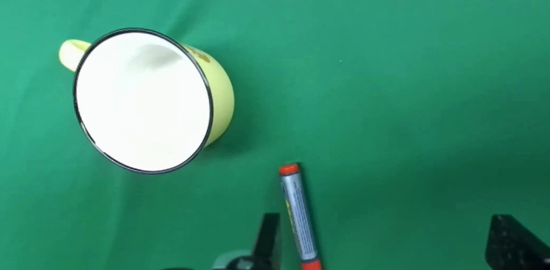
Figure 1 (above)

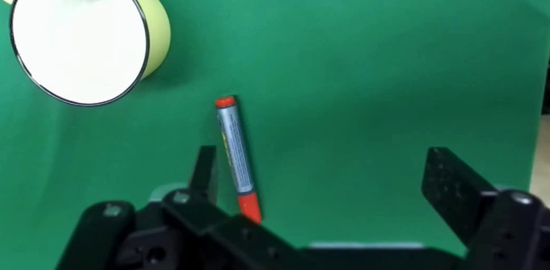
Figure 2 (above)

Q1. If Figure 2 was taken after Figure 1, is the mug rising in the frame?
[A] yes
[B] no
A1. [A]

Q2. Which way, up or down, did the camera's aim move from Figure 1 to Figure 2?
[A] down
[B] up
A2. [A]

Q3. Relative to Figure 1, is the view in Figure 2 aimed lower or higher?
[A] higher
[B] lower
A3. [B]

